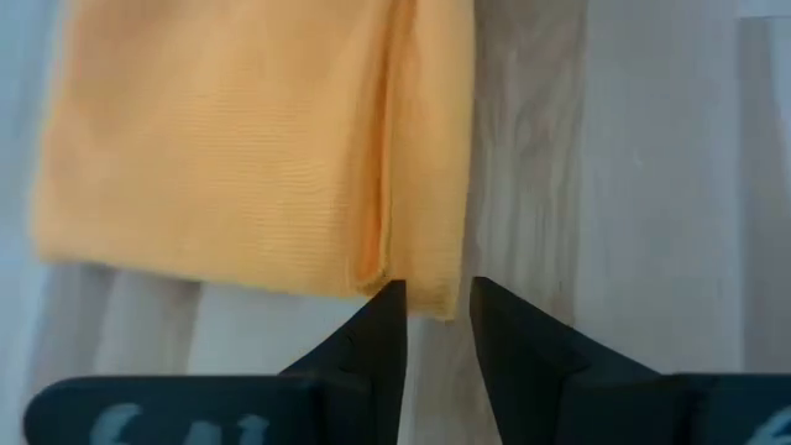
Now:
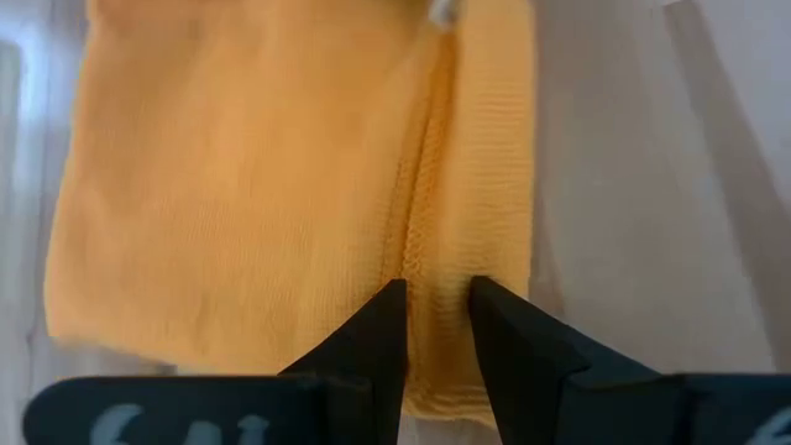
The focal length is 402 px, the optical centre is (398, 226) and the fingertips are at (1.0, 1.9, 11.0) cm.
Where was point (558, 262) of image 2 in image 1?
[580, 230]
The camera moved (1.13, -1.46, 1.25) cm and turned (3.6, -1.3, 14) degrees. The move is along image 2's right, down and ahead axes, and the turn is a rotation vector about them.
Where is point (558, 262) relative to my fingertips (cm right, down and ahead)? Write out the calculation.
Same point in image 1: (580, 230)
Lens distortion: small
Without the rotation = (580, 230) rotated by (-3.6, 1.3, -14) degrees = (589, 209)
Shift in y = 209 - 262 = -53 px
Pixels from centre = 209 - 226 = -17 px
Depth = (focal length * move down - pixels from centre * move ahead) / shift = (402 * (-1.46) - (-17) * 1.25) / (-53) = (-586.92 - (-21.25)) / (-53) = -565.67 / (-53) = 10.7 cm
Right of the camera = (x - centre x) * depth / focal length = (558 - 398) * 10.7 / 402 = 4.3 cm
Down from the camera = (y - centre y) * depth / focal length = (262 - 226) * 10.7 / 402 = 1.0 cm
From the fingertips = (right, down, depth) - fingertips = (4.3, 1.0, 10.7) - (1.0, 1.9, 11.0) = (3.3, -0.9, -0.3) cm
Between the fingers? maybe
